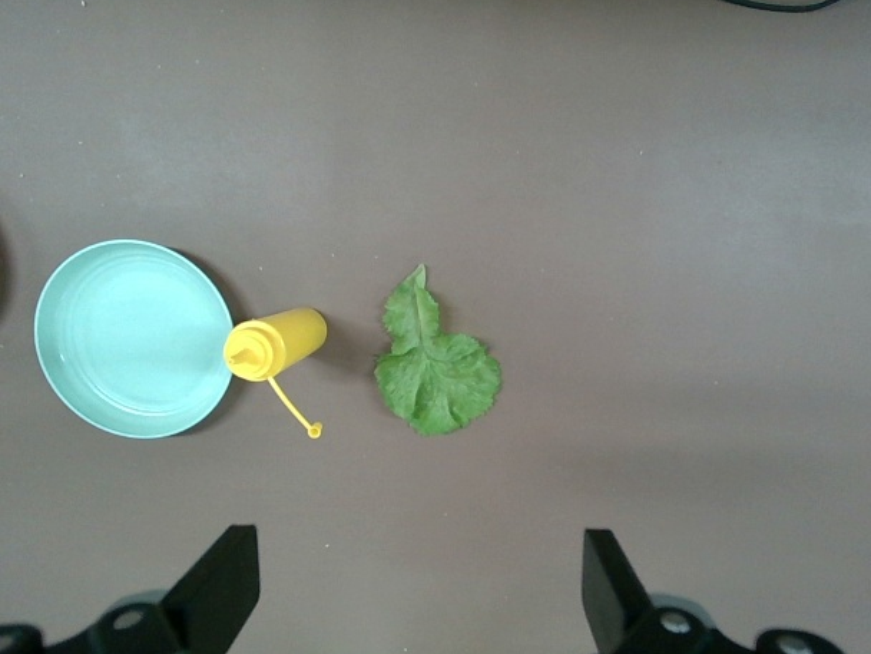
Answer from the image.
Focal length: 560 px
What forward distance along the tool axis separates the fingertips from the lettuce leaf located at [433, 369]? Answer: It's 395 millimetres.
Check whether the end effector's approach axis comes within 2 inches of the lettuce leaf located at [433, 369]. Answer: yep
